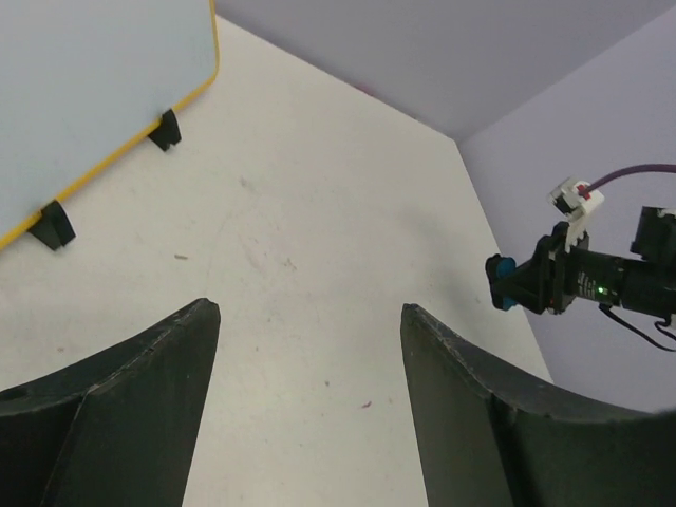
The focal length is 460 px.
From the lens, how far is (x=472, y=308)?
2.419 ft

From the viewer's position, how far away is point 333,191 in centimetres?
59.8

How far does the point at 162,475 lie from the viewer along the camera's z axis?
0.329 feet

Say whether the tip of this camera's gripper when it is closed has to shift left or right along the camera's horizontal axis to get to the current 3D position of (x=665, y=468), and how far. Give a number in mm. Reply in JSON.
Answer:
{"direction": "right", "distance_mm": 38}

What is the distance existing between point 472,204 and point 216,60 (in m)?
0.61

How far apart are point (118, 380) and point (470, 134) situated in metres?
1.04

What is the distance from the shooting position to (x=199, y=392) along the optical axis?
0.13 meters

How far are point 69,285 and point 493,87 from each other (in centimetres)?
82.9

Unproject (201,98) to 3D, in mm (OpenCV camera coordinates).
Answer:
(-149, -168, 493)

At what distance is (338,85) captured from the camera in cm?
73.7

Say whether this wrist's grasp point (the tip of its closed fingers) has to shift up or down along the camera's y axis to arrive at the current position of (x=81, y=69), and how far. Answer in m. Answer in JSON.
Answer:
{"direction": "up", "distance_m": 0.146}

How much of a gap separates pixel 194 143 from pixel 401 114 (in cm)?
51.2

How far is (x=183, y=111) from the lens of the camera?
1.528ft

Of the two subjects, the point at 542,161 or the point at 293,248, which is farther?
the point at 542,161

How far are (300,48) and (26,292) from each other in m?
0.53

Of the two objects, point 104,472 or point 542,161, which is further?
point 542,161

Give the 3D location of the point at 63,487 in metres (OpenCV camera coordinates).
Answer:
(-0.039, 0.033, 0.063)

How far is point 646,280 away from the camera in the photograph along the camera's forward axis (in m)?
0.47

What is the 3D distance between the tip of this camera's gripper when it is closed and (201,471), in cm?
24.1

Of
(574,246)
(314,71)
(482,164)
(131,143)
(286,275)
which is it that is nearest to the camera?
(131,143)

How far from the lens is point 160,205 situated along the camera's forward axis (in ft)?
1.30

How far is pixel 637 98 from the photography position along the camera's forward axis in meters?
0.82

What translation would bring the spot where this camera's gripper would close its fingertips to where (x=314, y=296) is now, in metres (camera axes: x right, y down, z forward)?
(-0.015, 0.027, 0.339)

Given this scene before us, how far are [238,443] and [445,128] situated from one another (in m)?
0.81

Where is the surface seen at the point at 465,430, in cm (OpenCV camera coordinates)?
(2.3, 3.1, 8.1)

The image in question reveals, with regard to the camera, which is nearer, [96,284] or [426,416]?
[426,416]

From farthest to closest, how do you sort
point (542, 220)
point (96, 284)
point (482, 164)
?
point (482, 164)
point (542, 220)
point (96, 284)
